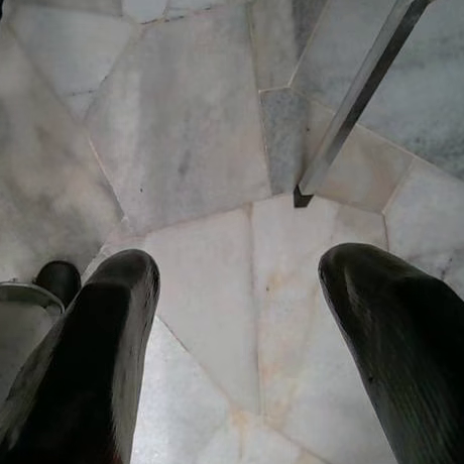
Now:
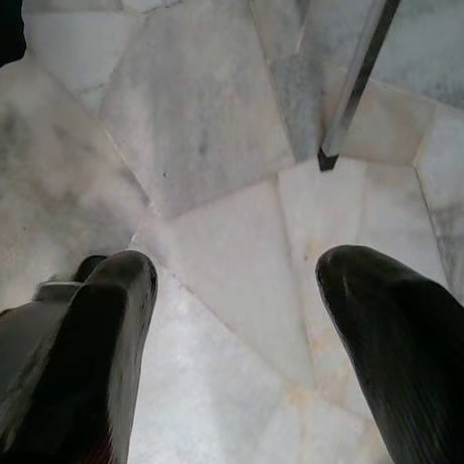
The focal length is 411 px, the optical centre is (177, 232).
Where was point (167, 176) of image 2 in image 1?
[144, 191]
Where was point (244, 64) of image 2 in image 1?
[235, 90]
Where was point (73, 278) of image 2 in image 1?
[33, 281]
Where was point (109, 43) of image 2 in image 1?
[103, 50]
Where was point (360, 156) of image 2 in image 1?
[334, 198]
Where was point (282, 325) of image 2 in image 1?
[236, 350]
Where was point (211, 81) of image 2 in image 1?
[200, 103]
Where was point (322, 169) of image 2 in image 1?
[296, 206]
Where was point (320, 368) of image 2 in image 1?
[266, 395]
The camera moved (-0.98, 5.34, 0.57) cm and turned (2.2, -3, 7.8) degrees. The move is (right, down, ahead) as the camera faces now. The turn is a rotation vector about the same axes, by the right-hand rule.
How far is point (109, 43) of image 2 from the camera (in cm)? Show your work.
In image 1: (103, 50)
Lens distortion: small
With the camera's turn undone = (103, 50) rotated by (-2.2, 3, -7.8) degrees = (104, 80)
Parallax in y = 80 - 43 = 37 px
Pixels from centre = 80 - 232 = -152 px
Depth = (focal length * move down - pixels from centre * move ahead) / parallax = (411 * 5.34 - (-152) * 0.57) / 37 = (2194.74 - (-86.64)) / 37 = 2281.38 / 37 = 61.7 cm
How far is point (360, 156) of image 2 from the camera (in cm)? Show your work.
In image 1: (334, 198)
Lens distortion: small
With the camera's turn undone = (334, 198) rotated by (-2.2, 3, -7.8) degrees = (353, 190)
Parallax in y = 190 - 156 = 34 px
Pixels from centre = 190 - 232 = -42 px
Depth = (focal length * move down - pixels from centre * move ahead) / parallax = (411 * 5.34 - (-42) * 0.57) / 34 = (2194.74 - (-23.94)) / 34 = 2218.68 / 34 = 65.3 cm
